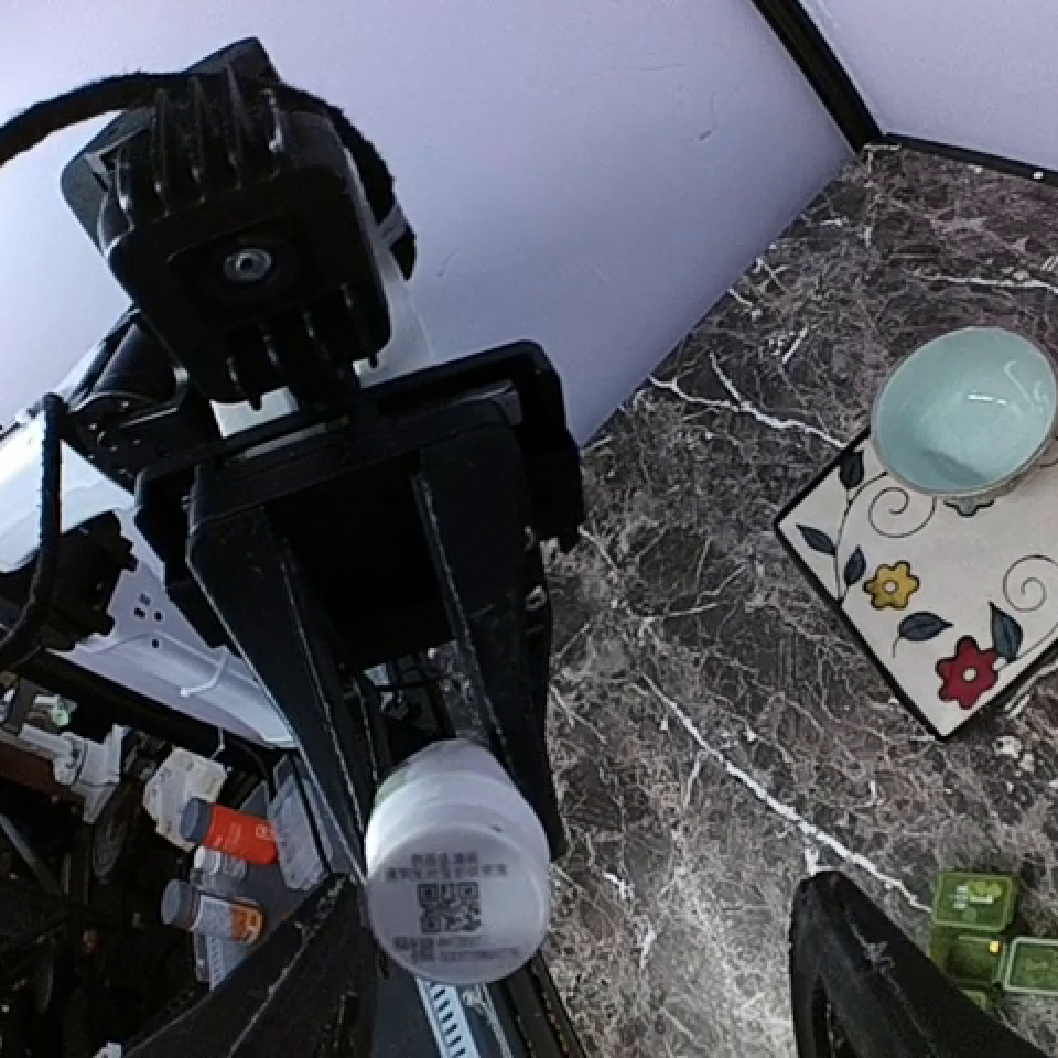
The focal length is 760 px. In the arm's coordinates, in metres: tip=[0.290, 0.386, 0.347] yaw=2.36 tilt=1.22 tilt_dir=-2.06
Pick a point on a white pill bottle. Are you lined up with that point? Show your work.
White pill bottle: at (457, 843)
Where the gripper would land if lowered vertically: (583, 913)
Offset right in the image: about -0.008 m
Offset up in the image: about 0.009 m
Image right, in the arm's axes = (cos(yaw), sin(yaw)) = (cos(2.36), sin(2.36)) = (-0.710, 0.704)
Image up, in the arm's axes = (-sin(yaw), cos(yaw)) = (-0.704, -0.710)
Move = offset right * image right + offset up * image up = -0.008 * (-0.710, 0.704) + 0.009 * (-0.704, -0.710) = (-0.001, -0.012) m
New position = tip + move = (0.290, 0.386) + (-0.001, -0.012) = (0.289, 0.374) m
Distance to move = sqrt((-0.001)^2 + (-0.012)^2) = 0.012 m
Lined up (within 0.02 m)? 0.012 < 0.02, so yes
